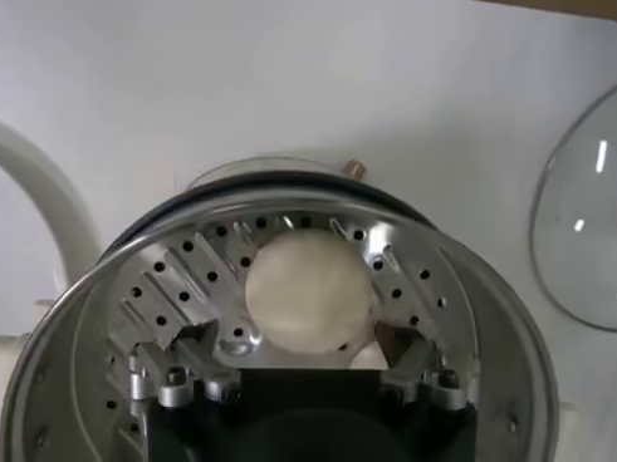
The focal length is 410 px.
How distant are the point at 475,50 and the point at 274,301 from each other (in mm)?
311

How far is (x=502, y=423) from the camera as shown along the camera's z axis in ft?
0.904

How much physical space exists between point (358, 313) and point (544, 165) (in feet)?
1.001

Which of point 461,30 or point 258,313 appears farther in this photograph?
point 461,30

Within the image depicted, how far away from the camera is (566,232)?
448mm

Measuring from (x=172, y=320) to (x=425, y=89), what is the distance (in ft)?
0.991

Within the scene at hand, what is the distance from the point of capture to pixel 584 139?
42.5cm

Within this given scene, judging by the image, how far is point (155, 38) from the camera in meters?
0.344

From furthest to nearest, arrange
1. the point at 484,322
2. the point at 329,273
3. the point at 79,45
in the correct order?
the point at 79,45 > the point at 484,322 > the point at 329,273

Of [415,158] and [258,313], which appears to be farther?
[415,158]

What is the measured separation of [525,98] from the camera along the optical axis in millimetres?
408

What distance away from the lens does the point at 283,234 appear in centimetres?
25.2

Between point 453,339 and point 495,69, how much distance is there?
0.259 meters

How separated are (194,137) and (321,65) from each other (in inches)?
5.19

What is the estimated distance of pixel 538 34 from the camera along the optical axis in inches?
15.50

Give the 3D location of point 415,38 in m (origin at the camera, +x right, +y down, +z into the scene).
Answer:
(0.095, -0.173, 0.377)

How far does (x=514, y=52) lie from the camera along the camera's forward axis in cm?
39.5

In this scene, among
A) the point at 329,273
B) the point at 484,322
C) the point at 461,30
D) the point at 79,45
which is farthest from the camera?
the point at 461,30

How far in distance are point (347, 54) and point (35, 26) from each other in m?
0.268

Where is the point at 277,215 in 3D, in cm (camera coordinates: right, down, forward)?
(-2.0, -1.0, 25.6)

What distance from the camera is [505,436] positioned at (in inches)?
10.72

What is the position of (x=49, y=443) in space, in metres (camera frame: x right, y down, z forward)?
(-0.155, 0.127, 0.233)

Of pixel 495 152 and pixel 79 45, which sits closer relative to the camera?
pixel 79 45
